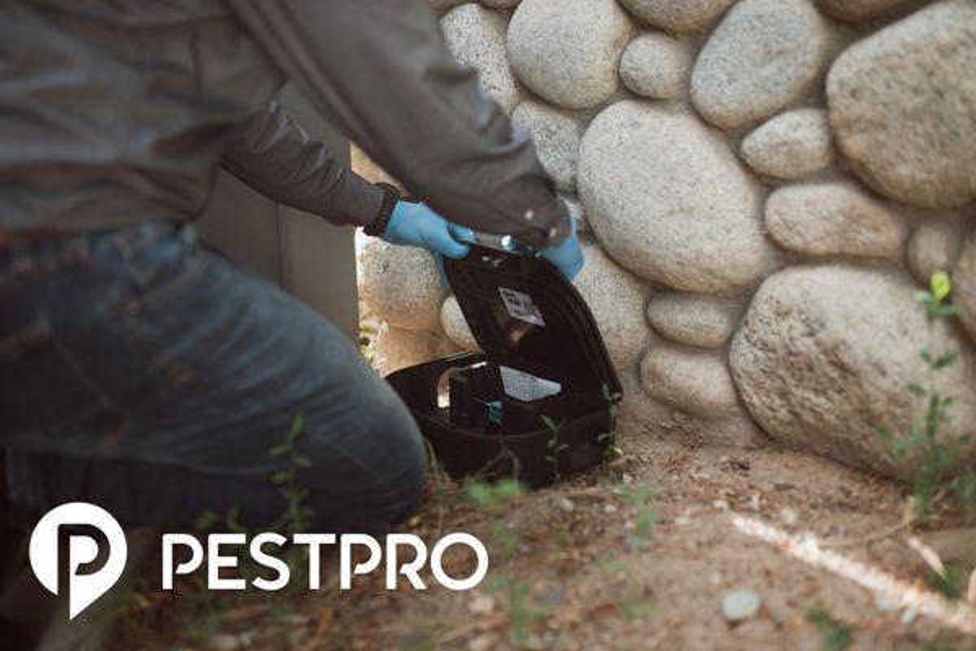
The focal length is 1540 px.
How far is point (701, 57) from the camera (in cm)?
206.0
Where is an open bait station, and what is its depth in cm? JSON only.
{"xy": [516, 376], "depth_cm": 225.7}
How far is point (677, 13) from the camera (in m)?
2.06
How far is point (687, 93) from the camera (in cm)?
210.2
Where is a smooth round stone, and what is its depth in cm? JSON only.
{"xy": [671, 199], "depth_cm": 209.4}
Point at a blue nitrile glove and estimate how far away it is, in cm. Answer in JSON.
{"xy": [427, 230], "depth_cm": 216.4}
